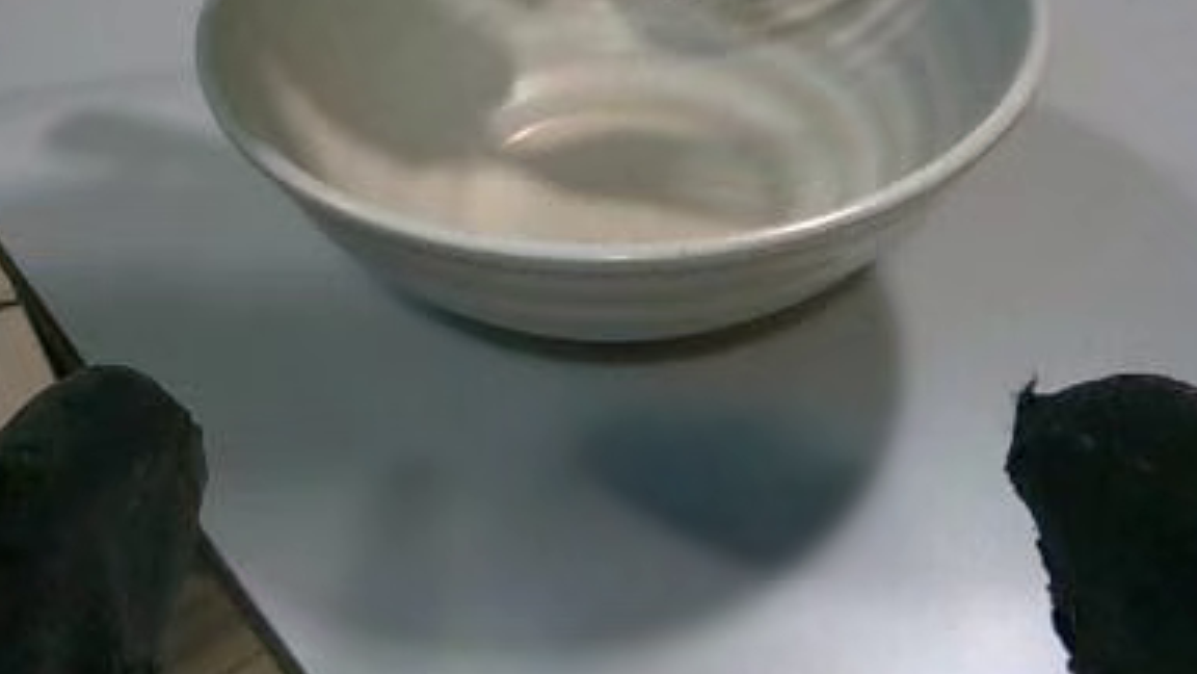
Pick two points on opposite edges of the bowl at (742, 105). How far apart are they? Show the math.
True size ≈ 13.9 cm
Edges: (217, 117), (1028, 100)
Apparent size = √((1028 − 217)² + (117 − 100)²) = 811 px
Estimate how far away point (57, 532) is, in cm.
7.5
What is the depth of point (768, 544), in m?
0.22
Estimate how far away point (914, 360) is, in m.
0.25
